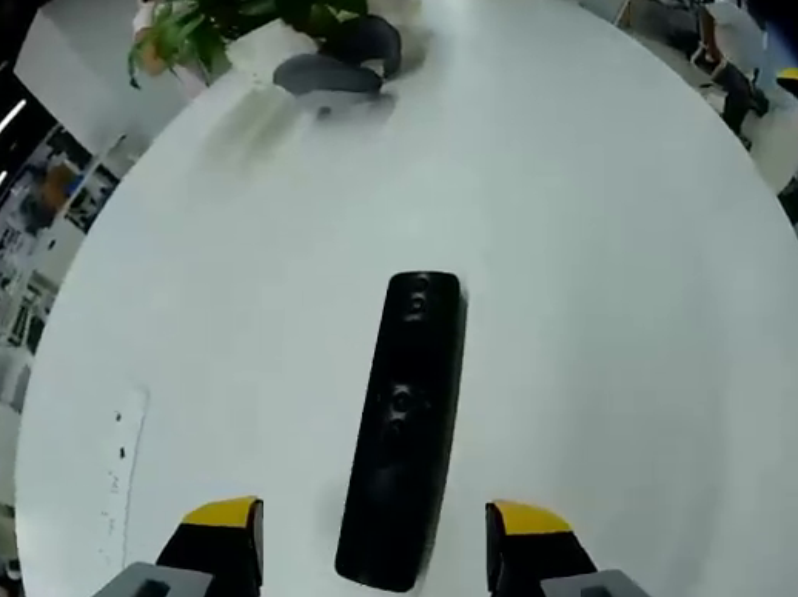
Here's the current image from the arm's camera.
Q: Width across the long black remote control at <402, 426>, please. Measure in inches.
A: approx. 1.6 inches
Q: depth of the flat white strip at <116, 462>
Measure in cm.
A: approx. 20.0 centimeters
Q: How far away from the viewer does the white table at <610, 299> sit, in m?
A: approx. 0.138 meters
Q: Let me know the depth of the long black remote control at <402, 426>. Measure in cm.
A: approx. 13.6 centimeters
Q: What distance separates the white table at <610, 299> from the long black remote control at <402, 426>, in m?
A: approx. 0.125 meters
